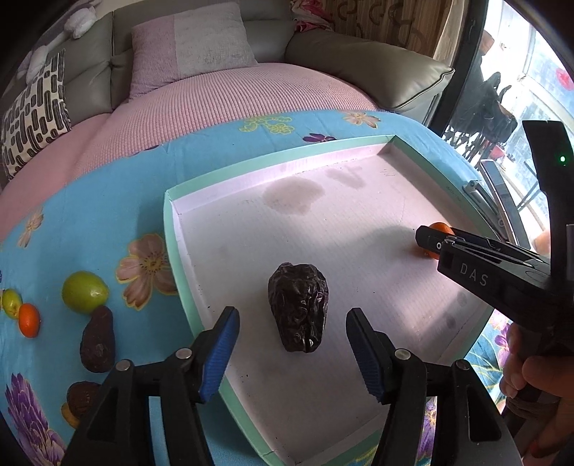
Report the depth value at the spot at pixel (371,208). [cm] Leave out the unit.
20.7
Let me know the depth of the spot at pixel (456,134). [cm] Leave out the unit.
89.8
Work out which of the spot at pixel (459,197) and the spot at pixel (301,427) is closer to the camera.
spot at pixel (301,427)
For this image, determine the depth of the spot at pixel (211,372). [cm] Leave out the unit.
7.2
For this image, determine the depth of the spot at pixel (171,303). [cm] Leave out the unit.
14.8
how far the spot at pixel (211,372) from the spot at pixel (167,188)
[cm] Leave out the unit.
20.8
i need the depth for the spot at pixel (167,188)
[cm] Leave out the unit.
20.8
In the actual world, the spot at pixel (171,303) is how far from the spot at pixel (459,197)? [cm] Leave out the unit.
31.9
